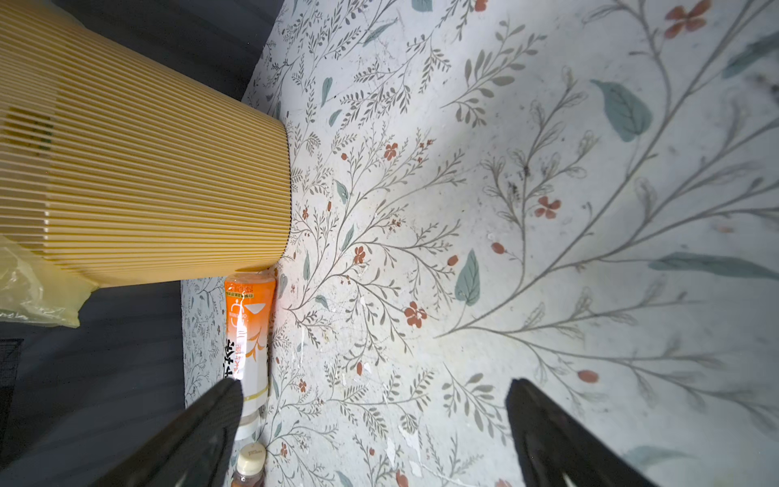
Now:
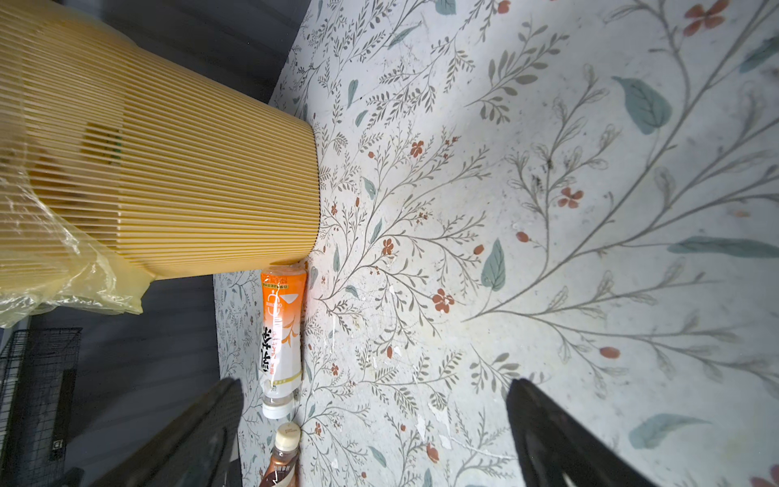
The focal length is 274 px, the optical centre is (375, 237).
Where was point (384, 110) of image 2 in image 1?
[358, 110]
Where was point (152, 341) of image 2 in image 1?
[109, 351]
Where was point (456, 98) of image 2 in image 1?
[431, 98]
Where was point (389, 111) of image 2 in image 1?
[363, 111]
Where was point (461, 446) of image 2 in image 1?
[431, 474]
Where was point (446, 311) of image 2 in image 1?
[418, 325]
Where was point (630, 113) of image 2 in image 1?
[609, 119]
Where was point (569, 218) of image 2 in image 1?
[546, 229]
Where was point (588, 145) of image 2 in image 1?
[566, 151]
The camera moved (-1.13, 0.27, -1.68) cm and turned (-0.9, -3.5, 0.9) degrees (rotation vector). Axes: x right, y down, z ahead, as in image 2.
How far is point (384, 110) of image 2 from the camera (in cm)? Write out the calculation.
Match in image 1: (358, 110)
Lens distortion: small
Corrected for the turn = (358, 110) rotated by (0.9, 3.5, -0.9) degrees = (373, 105)
Disparity in x = 373 - 384 = -11 px
Pixels from centre = 373 - 375 = -2 px
Depth = (focal length * move right - pixels from centre * move ahead) / disparity = (274 * (-1.13) - (-2) * (-1.68)) / (-11) = (-309.62 - 3.36) / (-11) = -312.98 / (-11) = 28.5 cm
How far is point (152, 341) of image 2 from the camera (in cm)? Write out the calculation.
Match in image 1: (109, 351)
Lens distortion: small
Corrected for the turn = (109, 351) rotated by (0.9, 3.5, -0.9) degrees = (143, 344)
Disparity in x = 143 - 152 = -9 px, too small to triangulate
Depth ≈ 72.4 cm
